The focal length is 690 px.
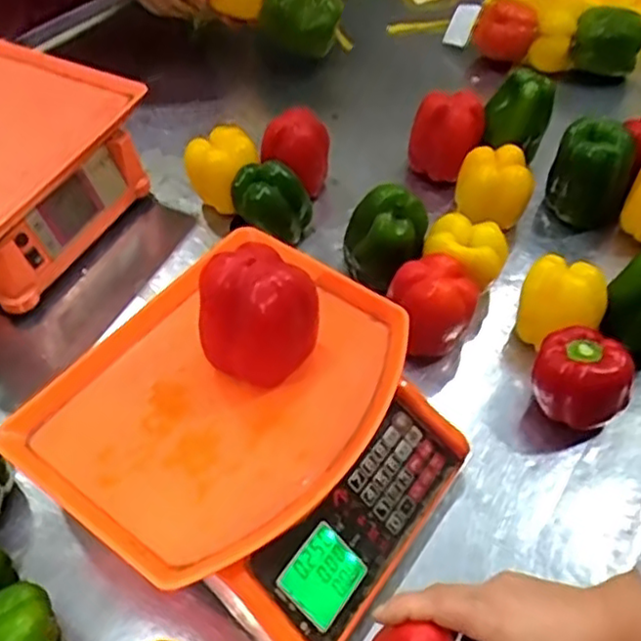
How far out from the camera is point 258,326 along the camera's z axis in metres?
0.48

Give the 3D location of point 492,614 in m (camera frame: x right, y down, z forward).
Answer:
(0.107, 0.182, 0.426)

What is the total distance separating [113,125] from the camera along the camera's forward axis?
767 millimetres

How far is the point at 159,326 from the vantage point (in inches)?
22.53

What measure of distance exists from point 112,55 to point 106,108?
66.3cm

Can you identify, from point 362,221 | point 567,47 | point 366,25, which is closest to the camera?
point 362,221

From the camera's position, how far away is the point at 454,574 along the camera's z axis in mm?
569

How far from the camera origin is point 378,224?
68.0cm

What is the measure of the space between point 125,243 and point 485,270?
1.350ft

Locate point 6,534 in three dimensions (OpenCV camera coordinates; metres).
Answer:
(-0.266, 0.182, 0.581)

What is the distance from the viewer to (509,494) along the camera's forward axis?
1.984 ft

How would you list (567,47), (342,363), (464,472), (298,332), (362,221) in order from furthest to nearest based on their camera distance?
(567,47) → (362,221) → (464,472) → (342,363) → (298,332)

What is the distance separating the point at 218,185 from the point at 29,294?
0.758 feet

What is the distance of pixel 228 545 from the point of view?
1.485ft

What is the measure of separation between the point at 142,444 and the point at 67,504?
0.209 ft

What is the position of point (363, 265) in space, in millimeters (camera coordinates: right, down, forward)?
(45, -58, 722)

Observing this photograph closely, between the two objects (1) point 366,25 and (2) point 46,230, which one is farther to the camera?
(1) point 366,25

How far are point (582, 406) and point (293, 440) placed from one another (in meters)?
0.28

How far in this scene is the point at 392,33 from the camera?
109.4 centimetres

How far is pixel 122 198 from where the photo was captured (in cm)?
80.6

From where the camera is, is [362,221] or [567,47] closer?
[362,221]

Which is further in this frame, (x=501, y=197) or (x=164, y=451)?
(x=501, y=197)

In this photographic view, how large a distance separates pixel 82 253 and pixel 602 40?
72.5cm
